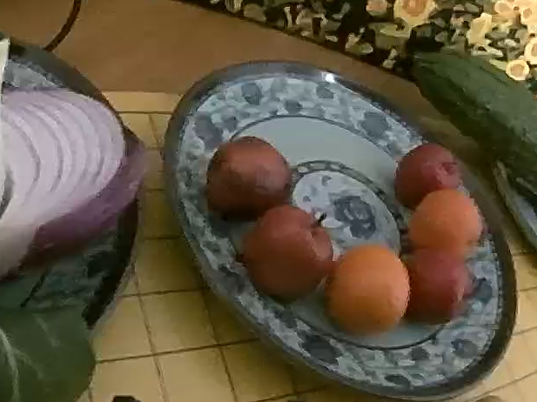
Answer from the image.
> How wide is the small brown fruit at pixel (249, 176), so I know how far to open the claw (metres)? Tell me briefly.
Around 0.031 meters across.
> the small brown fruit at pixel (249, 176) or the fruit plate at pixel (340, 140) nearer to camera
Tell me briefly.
Should be the small brown fruit.
